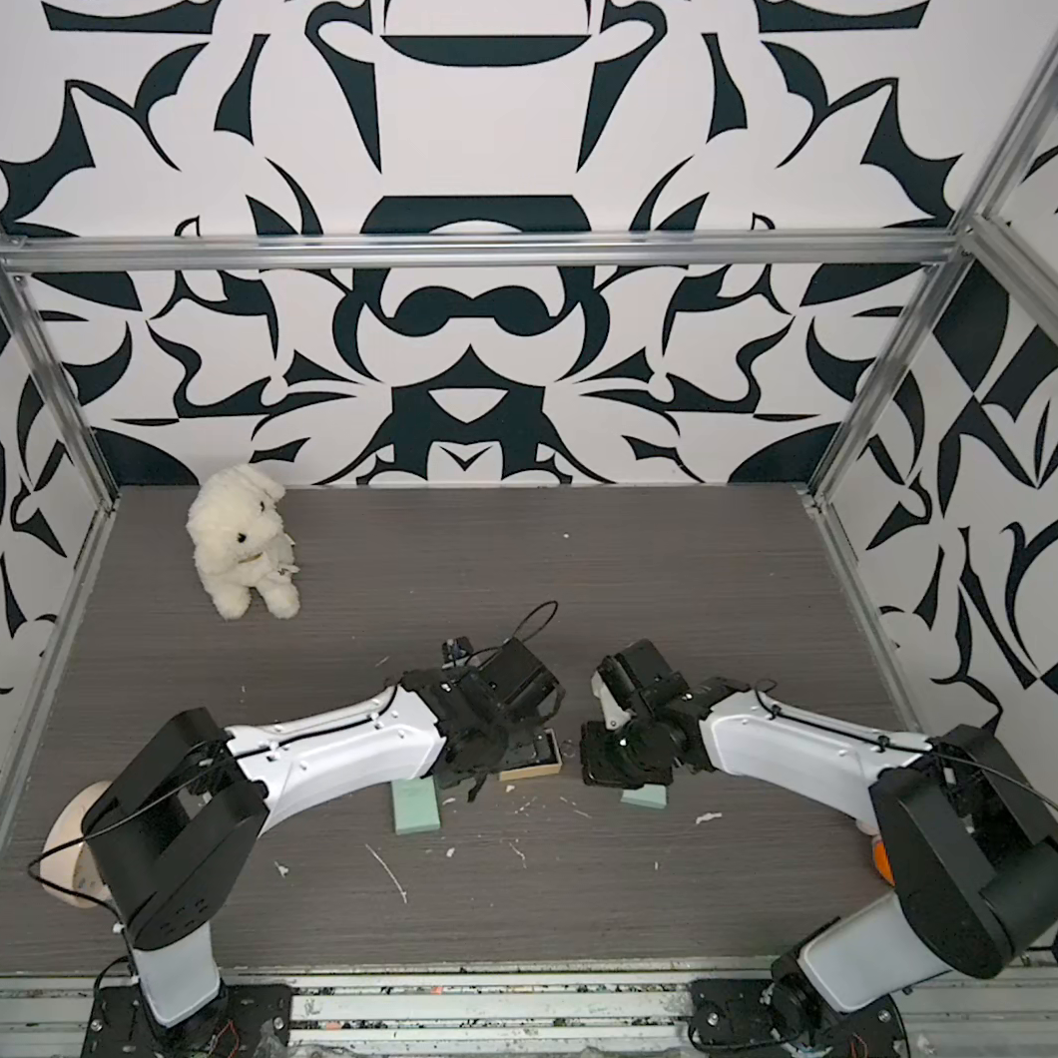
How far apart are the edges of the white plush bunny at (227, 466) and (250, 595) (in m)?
0.179
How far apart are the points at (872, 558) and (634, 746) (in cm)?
63.9
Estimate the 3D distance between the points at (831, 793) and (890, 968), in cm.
14.8
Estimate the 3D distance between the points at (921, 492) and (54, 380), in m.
1.225
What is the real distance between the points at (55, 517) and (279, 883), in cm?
62.4
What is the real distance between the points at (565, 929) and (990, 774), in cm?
47.7
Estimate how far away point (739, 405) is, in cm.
115.5
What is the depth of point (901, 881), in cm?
48.4
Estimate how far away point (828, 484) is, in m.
1.242
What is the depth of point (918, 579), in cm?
102.9
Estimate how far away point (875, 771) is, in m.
0.499
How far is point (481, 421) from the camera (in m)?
1.176
